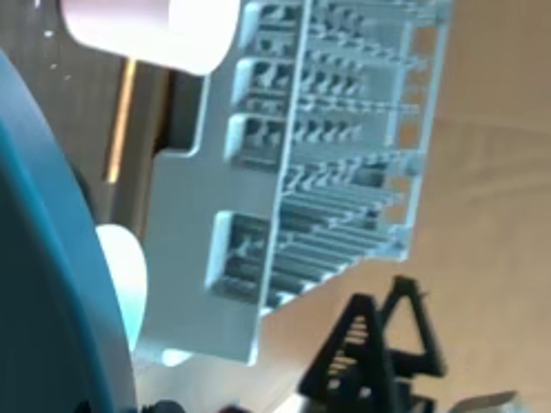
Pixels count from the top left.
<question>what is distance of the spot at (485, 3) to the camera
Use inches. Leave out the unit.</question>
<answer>40.2</answer>
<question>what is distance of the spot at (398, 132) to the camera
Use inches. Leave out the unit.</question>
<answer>38.7</answer>
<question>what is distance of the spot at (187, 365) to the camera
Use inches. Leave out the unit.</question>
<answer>26.4</answer>
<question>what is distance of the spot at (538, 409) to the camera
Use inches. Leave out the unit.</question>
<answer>42.9</answer>
